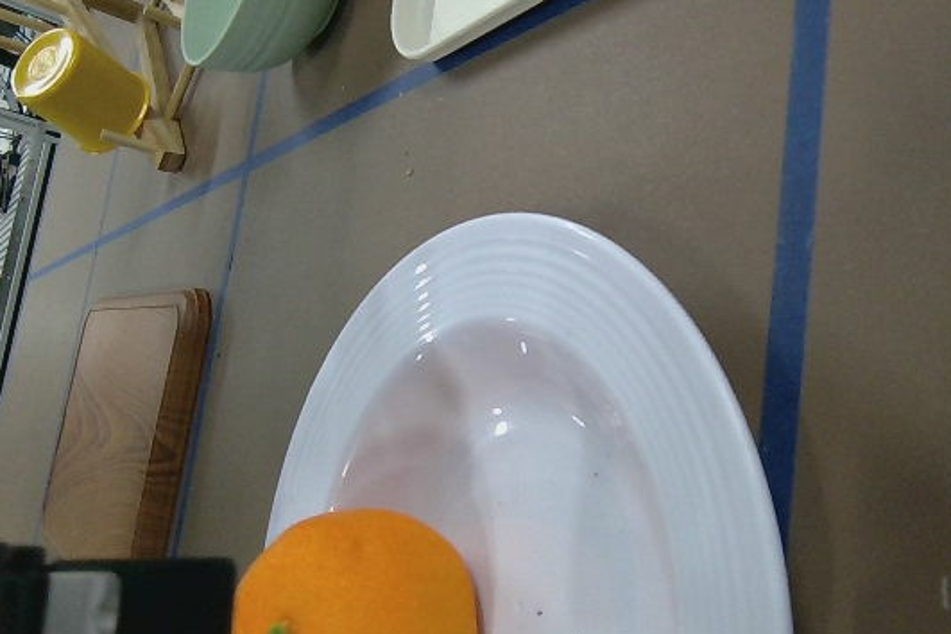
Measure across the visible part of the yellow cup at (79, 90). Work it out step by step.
Physical size: about 6.5 cm
Opposite edges: (56, 125), (105, 54)
Apparent size = sqrt((105 - 56)^2 + (125 - 54)^2) = 86 px
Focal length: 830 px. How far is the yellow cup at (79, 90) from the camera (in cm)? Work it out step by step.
Depth = focal length * physical size / apparent size = 830 * 6.5 / 86 = 62.7 cm
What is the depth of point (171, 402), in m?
0.515
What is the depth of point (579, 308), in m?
0.207
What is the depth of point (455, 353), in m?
0.257
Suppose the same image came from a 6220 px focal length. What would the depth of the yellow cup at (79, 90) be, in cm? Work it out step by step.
Depth = focal length * physical size / apparent size = 6220 * 6.5 / 86 = 470.1 cm
